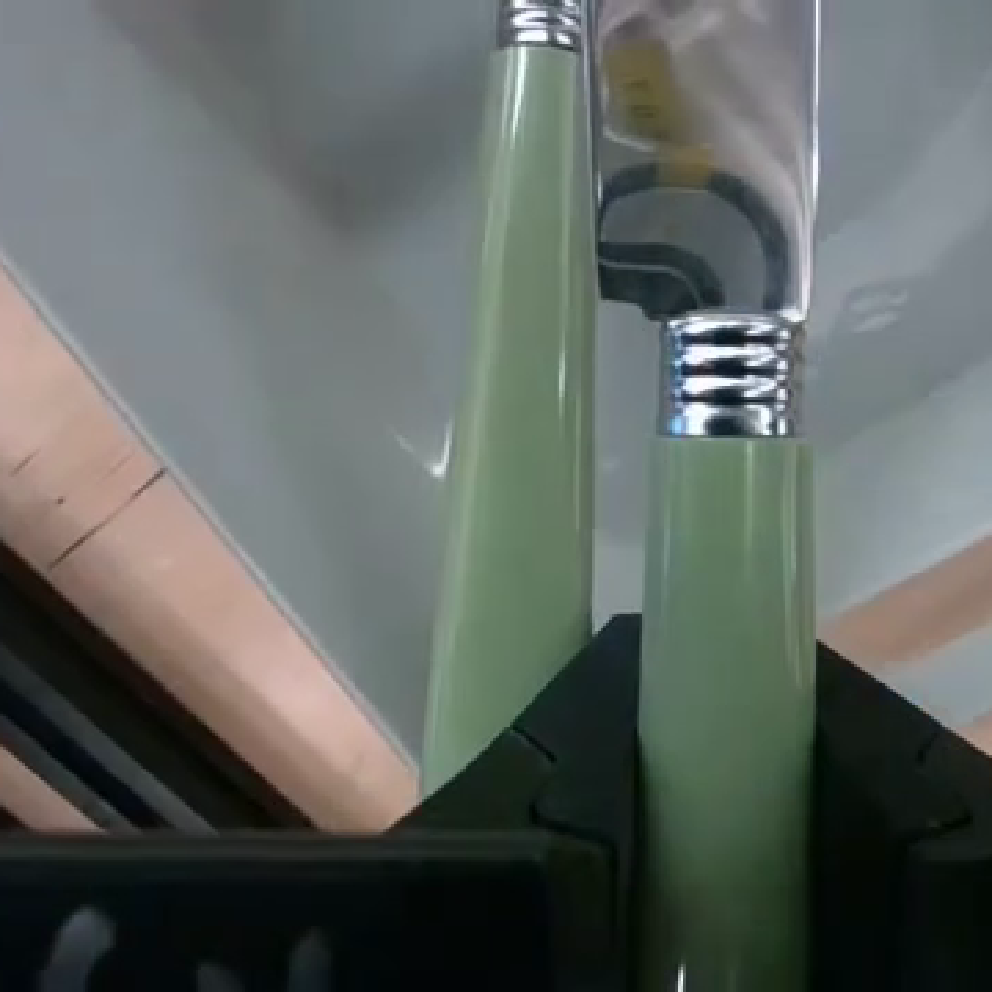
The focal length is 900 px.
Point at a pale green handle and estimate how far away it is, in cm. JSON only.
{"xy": [513, 607], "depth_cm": 9.8}
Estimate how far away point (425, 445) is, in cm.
17.4
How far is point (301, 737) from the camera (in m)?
0.20
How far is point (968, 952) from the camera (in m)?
0.05
